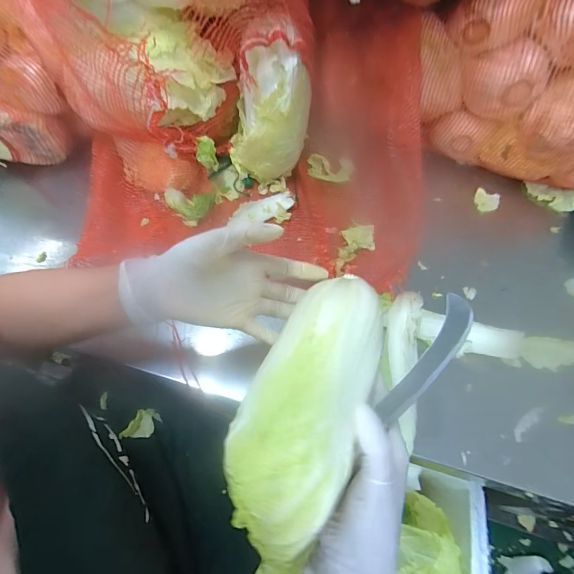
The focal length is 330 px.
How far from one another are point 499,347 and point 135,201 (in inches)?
20.15

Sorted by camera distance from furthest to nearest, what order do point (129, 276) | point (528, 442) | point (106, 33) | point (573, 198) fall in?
point (573, 198) → point (528, 442) → point (106, 33) → point (129, 276)

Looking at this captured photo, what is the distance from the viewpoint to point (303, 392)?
0.236 metres

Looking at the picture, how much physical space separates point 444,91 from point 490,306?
0.347m

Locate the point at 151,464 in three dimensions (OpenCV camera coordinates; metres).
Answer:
(-0.162, 0.208, 0.376)

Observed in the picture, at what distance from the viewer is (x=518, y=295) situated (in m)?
0.483

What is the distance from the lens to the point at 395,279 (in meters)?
0.469

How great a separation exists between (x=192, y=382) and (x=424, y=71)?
583 mm

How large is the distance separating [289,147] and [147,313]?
1.148 feet

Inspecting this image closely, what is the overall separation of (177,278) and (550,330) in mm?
455

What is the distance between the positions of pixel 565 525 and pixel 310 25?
4.033 ft

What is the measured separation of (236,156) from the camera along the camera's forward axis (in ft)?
1.747

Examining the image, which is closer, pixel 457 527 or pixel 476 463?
pixel 476 463

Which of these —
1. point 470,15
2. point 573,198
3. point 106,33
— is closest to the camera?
point 106,33

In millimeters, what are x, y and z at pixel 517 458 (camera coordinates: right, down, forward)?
(233, 177, 379)

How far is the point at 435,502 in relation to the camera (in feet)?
2.017

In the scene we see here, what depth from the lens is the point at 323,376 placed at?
0.244 metres

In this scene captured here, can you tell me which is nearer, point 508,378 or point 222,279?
point 222,279

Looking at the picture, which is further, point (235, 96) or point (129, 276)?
point (235, 96)

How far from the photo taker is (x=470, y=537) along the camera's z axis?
0.574 meters

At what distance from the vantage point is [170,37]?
45.1 cm

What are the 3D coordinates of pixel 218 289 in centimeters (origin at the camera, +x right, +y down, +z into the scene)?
(-6.2, 0.2, 28.4)

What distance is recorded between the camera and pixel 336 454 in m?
0.217
